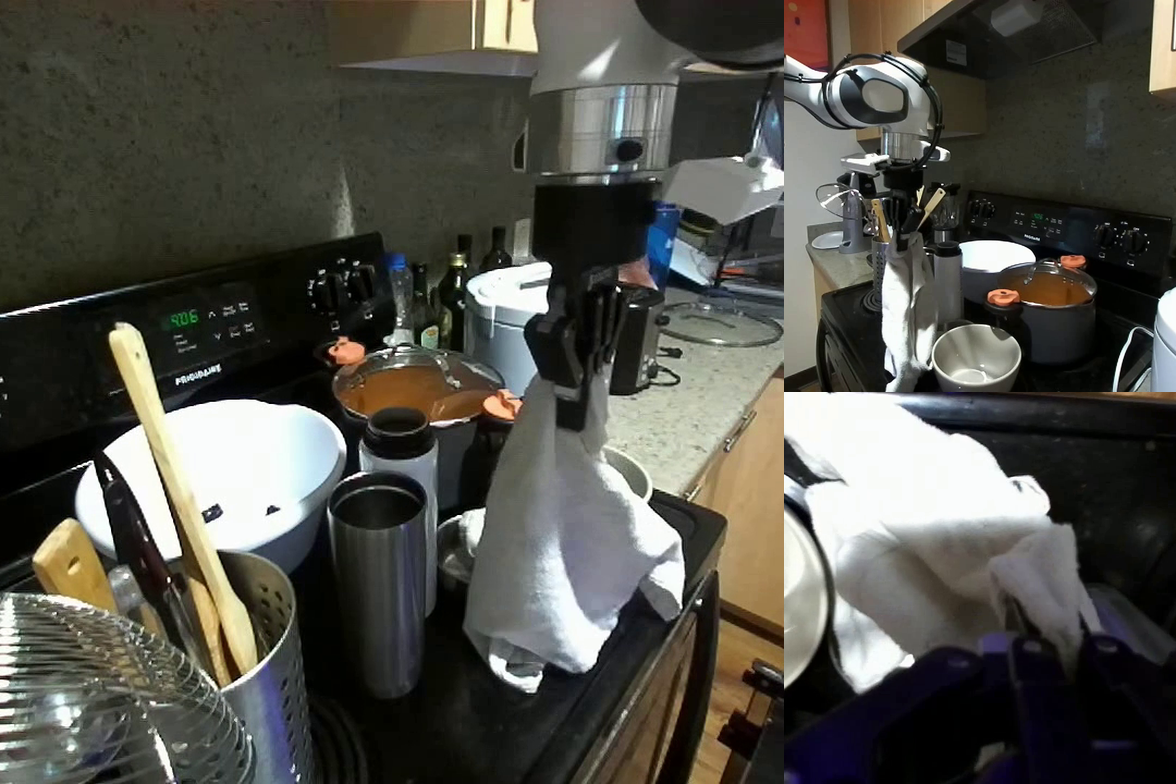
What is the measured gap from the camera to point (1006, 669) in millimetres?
125

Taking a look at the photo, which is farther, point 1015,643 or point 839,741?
point 1015,643

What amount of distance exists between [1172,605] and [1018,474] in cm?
17.0

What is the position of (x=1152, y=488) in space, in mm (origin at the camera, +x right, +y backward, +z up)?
(133, -421, 78)

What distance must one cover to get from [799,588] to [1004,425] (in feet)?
0.63

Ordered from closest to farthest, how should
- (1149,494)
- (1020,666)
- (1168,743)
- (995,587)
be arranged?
(1168,743) < (1020,666) < (995,587) < (1149,494)

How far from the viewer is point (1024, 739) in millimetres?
91

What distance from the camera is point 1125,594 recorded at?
44.8 centimetres

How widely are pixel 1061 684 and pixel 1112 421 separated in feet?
1.09

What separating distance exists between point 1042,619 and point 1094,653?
0.02m

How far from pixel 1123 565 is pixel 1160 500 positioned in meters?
0.06

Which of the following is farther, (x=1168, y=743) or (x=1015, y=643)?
(x=1015, y=643)

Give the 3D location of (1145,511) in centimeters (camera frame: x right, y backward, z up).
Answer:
(12.9, -42.7, 6.1)

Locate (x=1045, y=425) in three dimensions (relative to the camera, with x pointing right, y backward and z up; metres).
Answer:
(0.048, -0.392, 0.121)

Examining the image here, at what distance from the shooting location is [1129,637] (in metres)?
0.33

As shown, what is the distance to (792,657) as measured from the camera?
0.35 m

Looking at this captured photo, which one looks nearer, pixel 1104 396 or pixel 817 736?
pixel 817 736

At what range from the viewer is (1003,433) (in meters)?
0.39

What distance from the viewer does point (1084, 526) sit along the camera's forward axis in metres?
0.43

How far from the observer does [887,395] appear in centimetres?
37.1

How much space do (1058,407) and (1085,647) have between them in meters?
0.29

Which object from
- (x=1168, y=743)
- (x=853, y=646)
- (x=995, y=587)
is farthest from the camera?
(x=853, y=646)

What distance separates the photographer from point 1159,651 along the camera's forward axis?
1.031 feet
